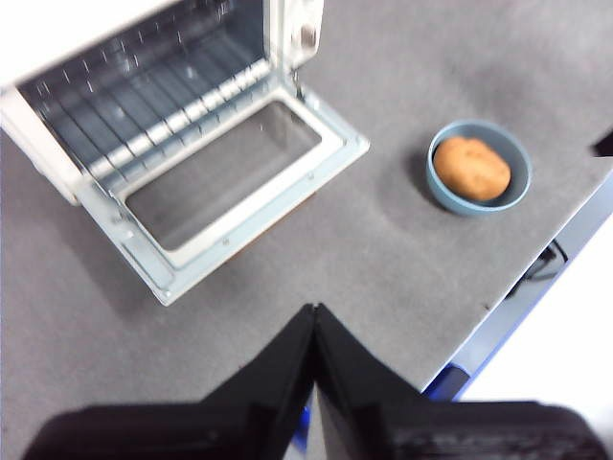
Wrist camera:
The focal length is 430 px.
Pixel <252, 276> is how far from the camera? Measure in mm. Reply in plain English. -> The depth of pixel <252, 276> is 489 mm.
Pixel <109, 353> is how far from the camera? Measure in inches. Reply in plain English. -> The range from the camera to pixel <109, 353> is 17.5 in.
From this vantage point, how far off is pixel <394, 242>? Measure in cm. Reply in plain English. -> The depth of pixel <394, 242> is 52.0 cm.
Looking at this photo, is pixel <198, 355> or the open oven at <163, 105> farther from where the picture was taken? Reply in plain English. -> Of pixel <198, 355> and the open oven at <163, 105>, the one with the larger depth is the open oven at <163, 105>.
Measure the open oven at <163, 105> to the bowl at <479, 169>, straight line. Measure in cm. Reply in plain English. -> Straight-line distance, the open oven at <163, 105> to the bowl at <479, 169>: 38.7 cm.
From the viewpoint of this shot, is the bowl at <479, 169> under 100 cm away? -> Yep
